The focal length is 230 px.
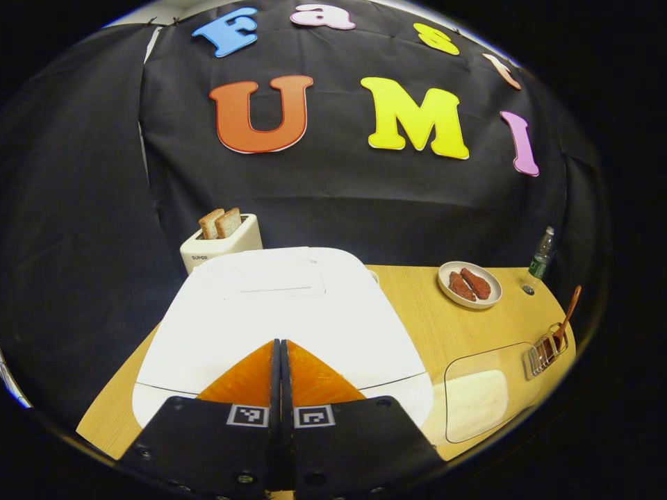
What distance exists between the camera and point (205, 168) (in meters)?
0.521

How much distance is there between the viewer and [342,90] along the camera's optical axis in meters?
0.473

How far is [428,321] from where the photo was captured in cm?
39.9

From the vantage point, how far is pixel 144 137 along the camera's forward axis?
1.356ft

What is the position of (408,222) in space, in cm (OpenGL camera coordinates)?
(23.1, 9.4, -64.9)

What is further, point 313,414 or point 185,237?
point 185,237

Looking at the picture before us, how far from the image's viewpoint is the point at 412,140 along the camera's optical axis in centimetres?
54.2

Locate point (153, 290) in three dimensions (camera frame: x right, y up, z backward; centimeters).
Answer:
(-59.0, -15.5, -54.6)

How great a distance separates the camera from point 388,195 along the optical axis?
0.610 m

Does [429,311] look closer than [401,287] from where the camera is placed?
Yes

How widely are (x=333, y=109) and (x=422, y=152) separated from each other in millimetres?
285

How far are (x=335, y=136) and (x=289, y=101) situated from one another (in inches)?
6.94

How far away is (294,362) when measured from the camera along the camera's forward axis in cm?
11.5

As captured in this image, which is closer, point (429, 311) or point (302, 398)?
point (302, 398)

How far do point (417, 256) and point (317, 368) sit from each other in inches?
26.16

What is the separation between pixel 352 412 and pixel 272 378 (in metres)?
0.052

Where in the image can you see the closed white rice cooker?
(276,312)

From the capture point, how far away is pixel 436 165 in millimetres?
573
